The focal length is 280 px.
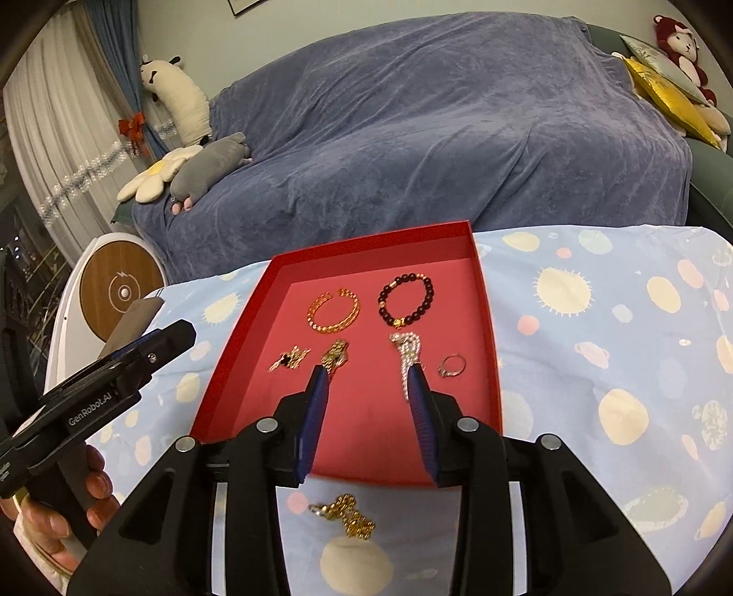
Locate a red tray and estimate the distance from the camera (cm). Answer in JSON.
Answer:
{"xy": [376, 248], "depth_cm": 31.3}

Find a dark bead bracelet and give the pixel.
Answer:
[407, 300]

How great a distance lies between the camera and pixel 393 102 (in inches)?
34.27

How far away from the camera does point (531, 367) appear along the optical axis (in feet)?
0.643

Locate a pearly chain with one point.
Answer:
(408, 355)

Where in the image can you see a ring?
(451,366)

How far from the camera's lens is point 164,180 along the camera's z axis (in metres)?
0.972

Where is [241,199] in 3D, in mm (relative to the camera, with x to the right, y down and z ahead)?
(-428, -335, 855)

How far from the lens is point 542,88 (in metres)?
0.666

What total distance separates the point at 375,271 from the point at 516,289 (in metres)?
0.162

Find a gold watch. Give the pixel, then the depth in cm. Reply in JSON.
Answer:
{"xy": [337, 355], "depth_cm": 25.8}

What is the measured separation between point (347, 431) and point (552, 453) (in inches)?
7.03

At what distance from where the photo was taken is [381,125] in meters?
0.850

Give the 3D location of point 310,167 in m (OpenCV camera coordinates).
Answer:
(-0.171, -0.400, 0.788)

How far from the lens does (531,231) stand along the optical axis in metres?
0.310

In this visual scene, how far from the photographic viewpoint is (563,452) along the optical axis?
57 mm

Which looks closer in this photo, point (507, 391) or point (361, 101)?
point (507, 391)

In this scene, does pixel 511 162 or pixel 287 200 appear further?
pixel 287 200

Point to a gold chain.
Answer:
(348, 516)

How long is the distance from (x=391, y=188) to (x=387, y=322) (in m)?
0.548

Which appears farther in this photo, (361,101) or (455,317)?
(361,101)

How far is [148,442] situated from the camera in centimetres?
24.4

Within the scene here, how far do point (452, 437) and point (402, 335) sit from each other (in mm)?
181
